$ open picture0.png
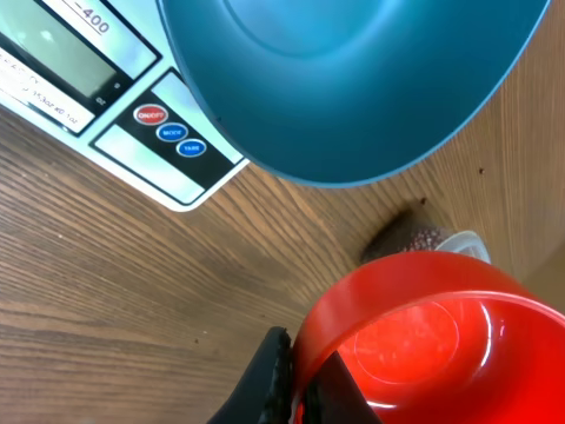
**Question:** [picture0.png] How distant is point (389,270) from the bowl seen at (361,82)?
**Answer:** 0.149 meters.

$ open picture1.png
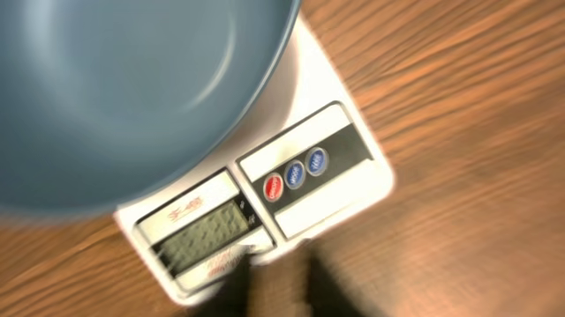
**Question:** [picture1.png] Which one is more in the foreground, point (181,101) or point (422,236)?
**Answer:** Point (181,101).

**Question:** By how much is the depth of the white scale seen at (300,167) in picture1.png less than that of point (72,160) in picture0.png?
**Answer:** 0.042 meters.

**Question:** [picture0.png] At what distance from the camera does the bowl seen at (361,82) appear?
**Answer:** 0.201 meters.

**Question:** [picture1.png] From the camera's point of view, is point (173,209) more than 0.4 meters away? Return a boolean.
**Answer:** False

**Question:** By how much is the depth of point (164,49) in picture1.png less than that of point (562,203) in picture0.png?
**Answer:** 0.485 meters.

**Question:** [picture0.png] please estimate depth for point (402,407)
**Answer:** 0.101 meters.

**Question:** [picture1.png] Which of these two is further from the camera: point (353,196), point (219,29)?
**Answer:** Point (353,196).

